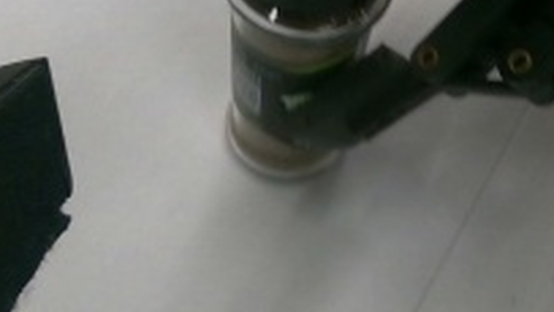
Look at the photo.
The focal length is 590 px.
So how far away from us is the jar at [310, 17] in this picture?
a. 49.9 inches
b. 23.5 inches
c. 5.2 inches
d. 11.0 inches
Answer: c
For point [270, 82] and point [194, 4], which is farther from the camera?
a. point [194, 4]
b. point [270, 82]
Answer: a
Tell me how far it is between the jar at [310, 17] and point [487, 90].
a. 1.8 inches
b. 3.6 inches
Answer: a
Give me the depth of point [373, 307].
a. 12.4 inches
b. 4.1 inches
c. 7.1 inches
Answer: c
